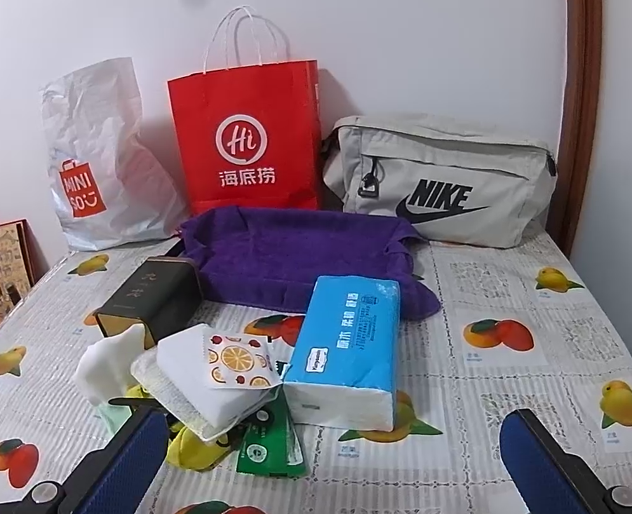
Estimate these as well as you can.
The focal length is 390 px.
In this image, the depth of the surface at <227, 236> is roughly 641 millimetres.
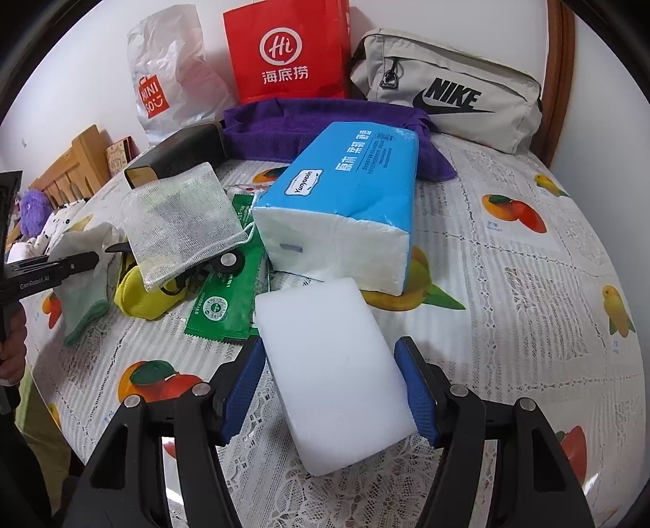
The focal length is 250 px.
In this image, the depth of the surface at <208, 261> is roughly 150 millimetres.
